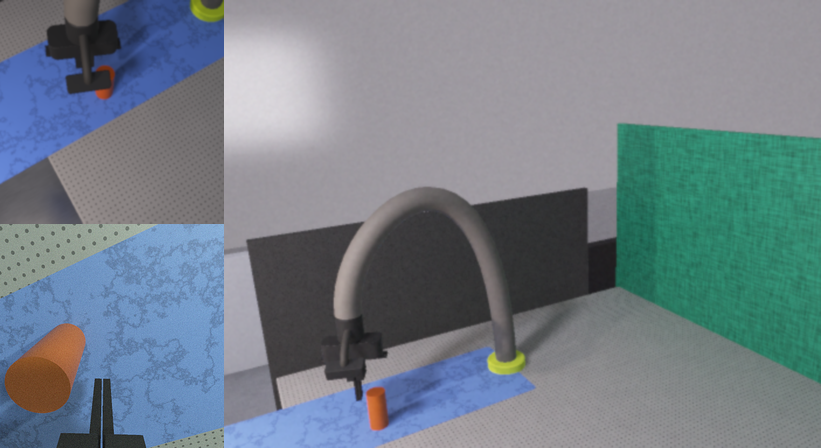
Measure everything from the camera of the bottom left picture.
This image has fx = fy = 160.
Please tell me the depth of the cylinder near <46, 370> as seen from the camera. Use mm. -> 82
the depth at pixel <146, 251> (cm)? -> 13.6
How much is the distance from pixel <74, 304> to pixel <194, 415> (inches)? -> 7.4
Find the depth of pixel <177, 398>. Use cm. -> 18.5
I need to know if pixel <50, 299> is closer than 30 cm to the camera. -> yes
